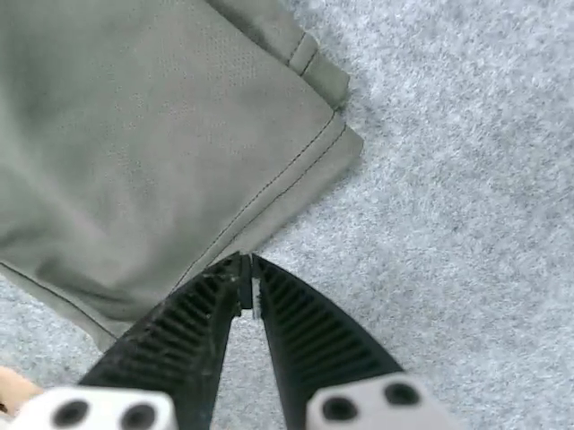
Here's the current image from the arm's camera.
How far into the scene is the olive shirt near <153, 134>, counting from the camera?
approximately 18.1 cm
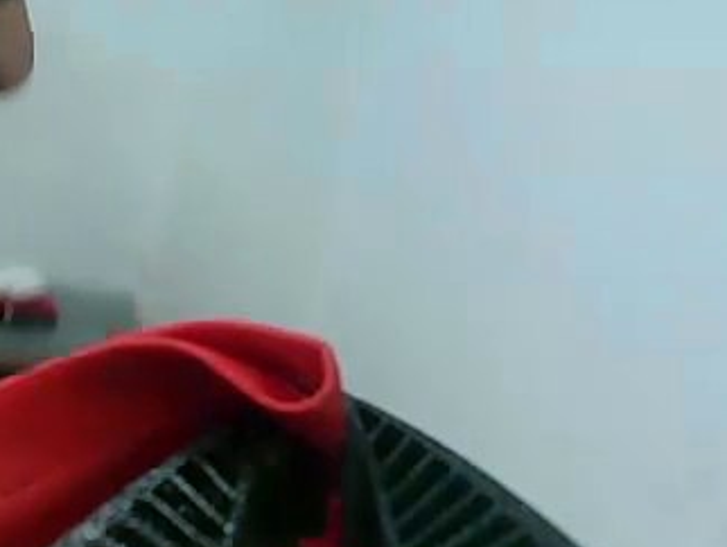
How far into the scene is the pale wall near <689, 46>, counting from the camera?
approximately 72.2 cm
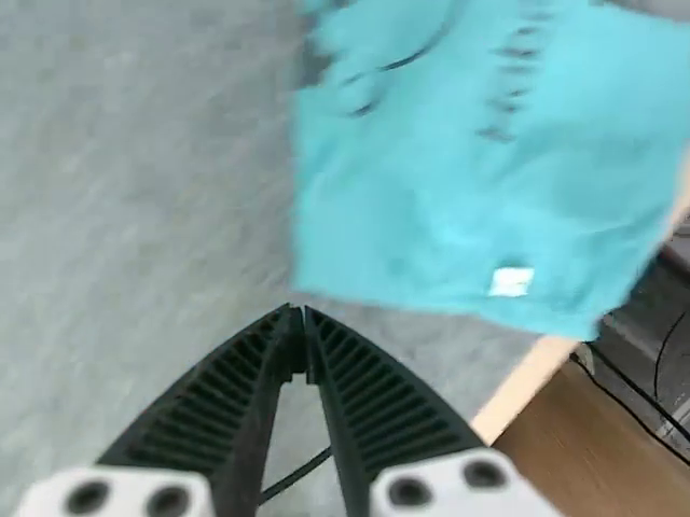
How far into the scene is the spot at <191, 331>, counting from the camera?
approximately 25.7 cm
